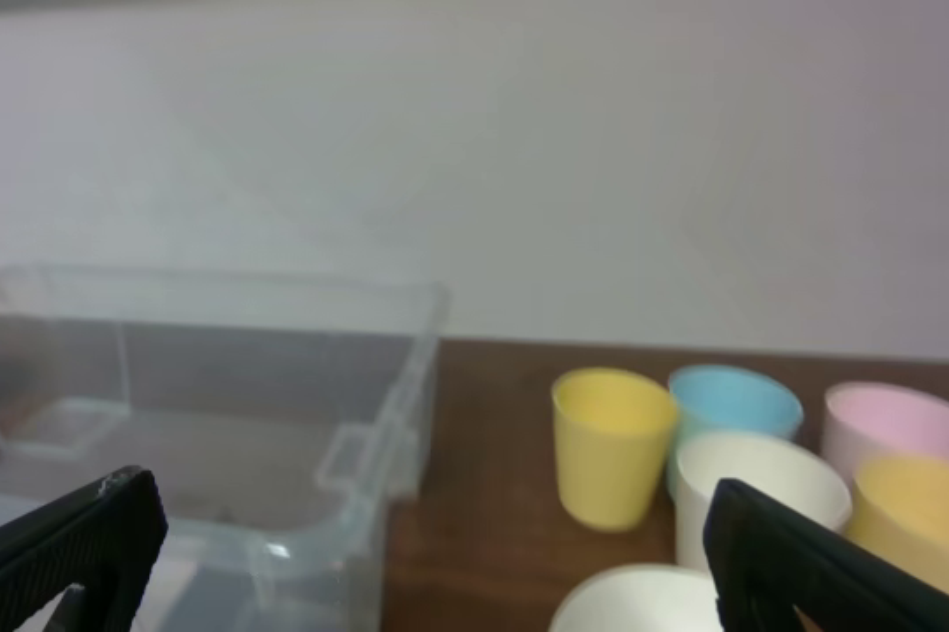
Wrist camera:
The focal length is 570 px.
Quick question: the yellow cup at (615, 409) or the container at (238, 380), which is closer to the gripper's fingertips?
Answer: The yellow cup.
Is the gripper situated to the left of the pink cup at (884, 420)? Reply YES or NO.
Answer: YES.
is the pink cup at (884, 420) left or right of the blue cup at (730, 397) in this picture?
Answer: Right.
